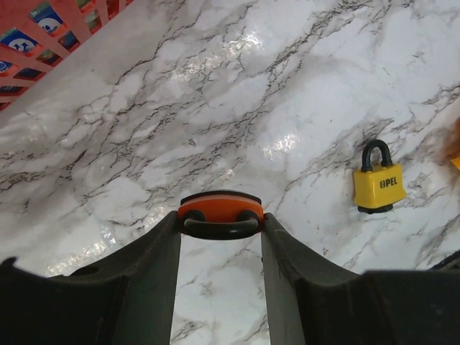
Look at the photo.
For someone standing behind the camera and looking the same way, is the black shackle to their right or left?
Right.

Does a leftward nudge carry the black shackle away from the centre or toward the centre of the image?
Toward the centre.

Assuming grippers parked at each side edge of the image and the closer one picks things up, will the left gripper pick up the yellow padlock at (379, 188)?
No.

